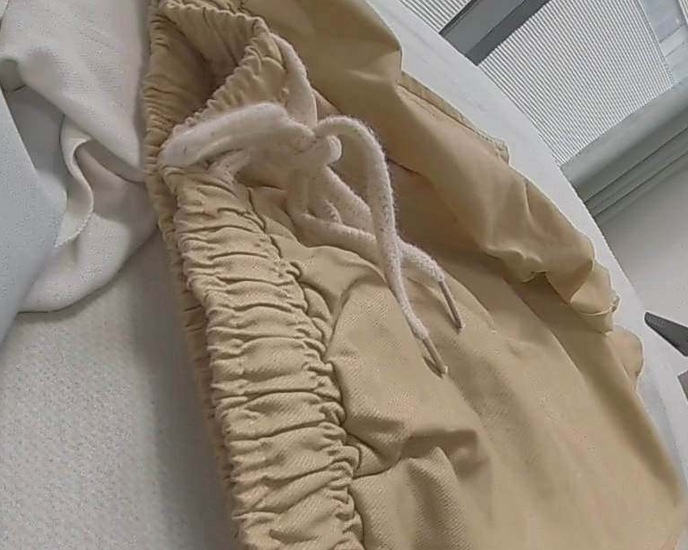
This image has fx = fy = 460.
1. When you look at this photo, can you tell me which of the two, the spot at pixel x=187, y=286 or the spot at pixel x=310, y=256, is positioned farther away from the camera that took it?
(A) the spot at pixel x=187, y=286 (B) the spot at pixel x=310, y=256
B
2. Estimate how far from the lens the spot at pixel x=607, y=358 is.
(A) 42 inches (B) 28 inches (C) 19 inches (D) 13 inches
D
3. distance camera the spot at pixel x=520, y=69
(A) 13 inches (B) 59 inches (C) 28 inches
B
